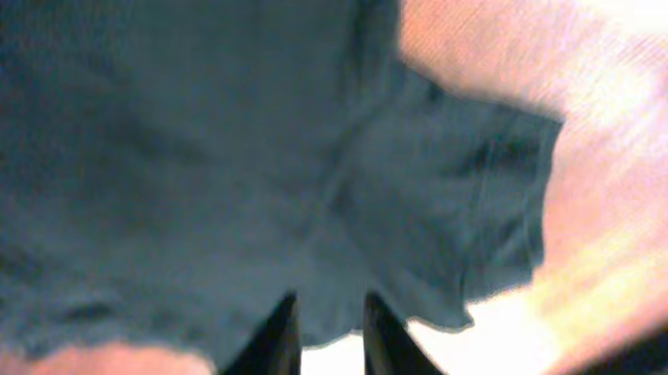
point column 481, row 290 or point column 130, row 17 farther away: point column 481, row 290
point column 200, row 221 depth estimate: 194 millimetres
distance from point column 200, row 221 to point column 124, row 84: 80 millimetres
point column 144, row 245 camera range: 205 millimetres
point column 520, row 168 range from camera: 165 millimetres
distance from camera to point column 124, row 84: 157 millimetres
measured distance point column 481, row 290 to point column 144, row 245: 206 millimetres
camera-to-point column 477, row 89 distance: 148 millimetres
